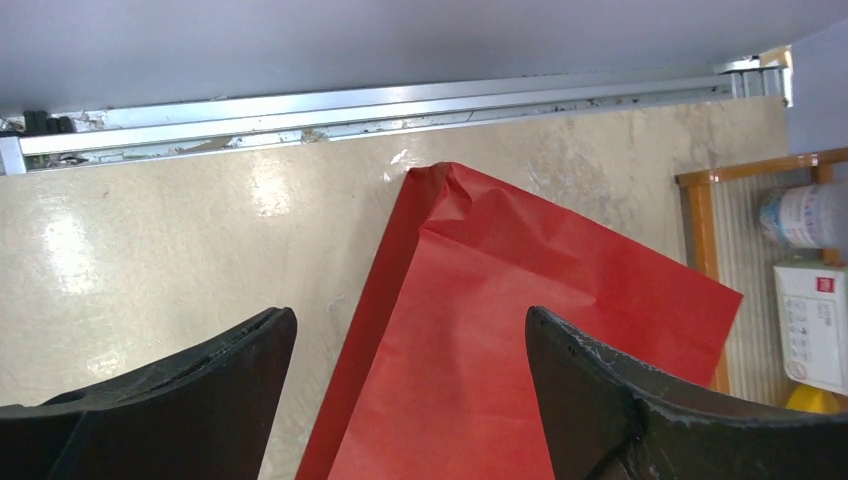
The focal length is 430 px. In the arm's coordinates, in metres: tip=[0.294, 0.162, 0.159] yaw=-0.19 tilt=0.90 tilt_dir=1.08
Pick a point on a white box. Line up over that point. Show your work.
White box: pixel (811, 280)
Where the gripper would land: (339, 281)
Offset right in the picture: about 0.398 m
Offset up in the picture: about -0.006 m
Picture right, in the arm's axes = (cos(yaw), sin(yaw)) = (cos(-0.19), sin(-0.19)) = (0.982, -0.189)
Picture up, in the arm's axes = (-sin(yaw), cos(yaw)) = (0.189, 0.982)
Move = offset right * picture right + offset up * picture up = 0.398 * (0.982, -0.189) + (-0.006) * (0.189, 0.982) = (0.390, -0.081) m
Goal = tip + move = (0.294, 0.162) + (0.390, -0.081) = (0.684, 0.081) m
Distance to move = sqrt(0.390^2 + (-0.081)^2) = 0.398 m
Lined up to begin with (within 0.02 m)? 0.398 >= 0.02, so no
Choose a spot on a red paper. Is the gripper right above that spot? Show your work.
Red paper: pixel (487, 252)
Where the gripper would land: (339, 281)
Offset right in the picture: about 0.067 m
Offset up in the picture: about 0.020 m
Picture right, in the arm's axes = (cos(yaw), sin(yaw)) = (cos(-0.19), sin(-0.19)) = (0.982, -0.189)
Picture up, in the arm's axes = (-sin(yaw), cos(yaw)) = (0.189, 0.982)
Move = offset right * picture right + offset up * picture up = 0.067 * (0.982, -0.189) + 0.020 * (0.189, 0.982) = (0.070, 0.007) m
Goal = tip + move = (0.294, 0.162) + (0.070, 0.007) = (0.364, 0.169) m
Distance to move = sqrt(0.070^2 + 0.007^2) = 0.070 m
Lined up (within 0.02 m)? 0.070 >= 0.02, so no
